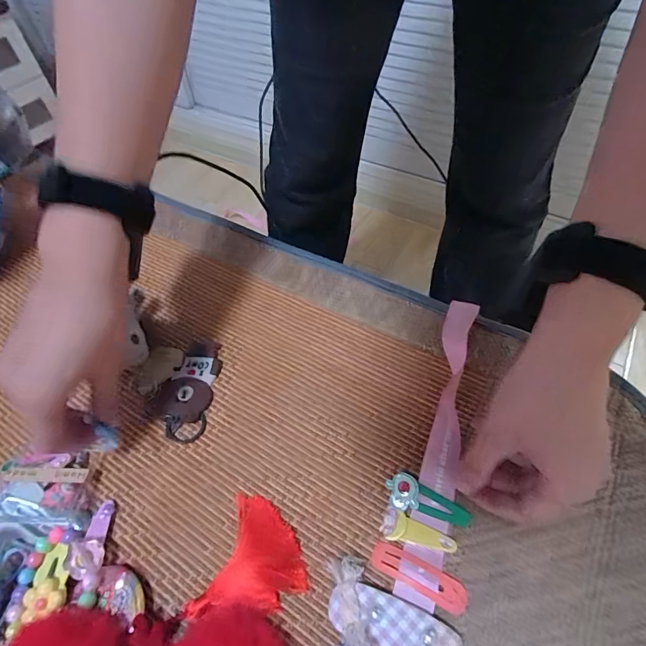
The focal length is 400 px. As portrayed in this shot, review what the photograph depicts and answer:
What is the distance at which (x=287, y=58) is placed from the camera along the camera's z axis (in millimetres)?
522

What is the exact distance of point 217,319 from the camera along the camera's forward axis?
14.75 inches

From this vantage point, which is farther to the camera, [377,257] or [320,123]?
[377,257]

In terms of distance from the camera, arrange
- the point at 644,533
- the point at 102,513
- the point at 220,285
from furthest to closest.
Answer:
the point at 220,285 > the point at 102,513 > the point at 644,533

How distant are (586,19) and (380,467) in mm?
518

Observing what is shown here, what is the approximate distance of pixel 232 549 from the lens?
264 millimetres

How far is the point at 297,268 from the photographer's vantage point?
39.9 centimetres

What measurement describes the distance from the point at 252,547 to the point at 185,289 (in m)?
0.244

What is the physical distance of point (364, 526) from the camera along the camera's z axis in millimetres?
265

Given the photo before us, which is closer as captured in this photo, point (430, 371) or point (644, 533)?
point (644, 533)

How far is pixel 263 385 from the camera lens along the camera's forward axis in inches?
13.08

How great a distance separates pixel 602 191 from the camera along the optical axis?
8.64 inches

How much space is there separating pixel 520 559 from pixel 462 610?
48 millimetres

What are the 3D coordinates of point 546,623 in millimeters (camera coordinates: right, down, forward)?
(126, 170, 225)

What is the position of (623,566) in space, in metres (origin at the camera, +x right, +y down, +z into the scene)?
(0.177, 0.144, 0.235)

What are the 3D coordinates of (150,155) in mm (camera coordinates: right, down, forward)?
(-115, -112, 266)

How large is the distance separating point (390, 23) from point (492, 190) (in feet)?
0.812

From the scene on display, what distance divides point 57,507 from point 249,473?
132 mm

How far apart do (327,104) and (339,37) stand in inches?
3.05

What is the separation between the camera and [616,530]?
247 mm

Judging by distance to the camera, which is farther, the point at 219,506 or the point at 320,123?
the point at 320,123

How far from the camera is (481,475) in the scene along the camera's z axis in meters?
0.241

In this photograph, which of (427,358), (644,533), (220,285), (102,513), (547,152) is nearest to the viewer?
(644,533)
